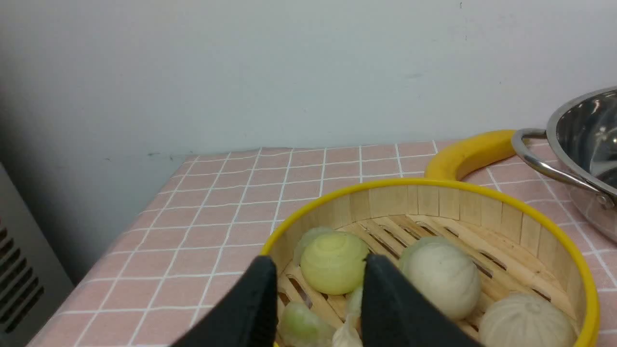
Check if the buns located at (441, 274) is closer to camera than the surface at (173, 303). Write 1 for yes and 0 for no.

1

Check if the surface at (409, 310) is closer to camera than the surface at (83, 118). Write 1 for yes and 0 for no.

1

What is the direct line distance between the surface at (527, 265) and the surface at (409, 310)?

around 300 millimeters

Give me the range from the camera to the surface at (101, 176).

around 695 millimeters

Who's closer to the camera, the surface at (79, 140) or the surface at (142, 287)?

the surface at (142, 287)

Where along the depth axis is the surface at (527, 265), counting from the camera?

around 342 millimeters

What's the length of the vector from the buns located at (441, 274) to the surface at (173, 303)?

around 226 millimeters

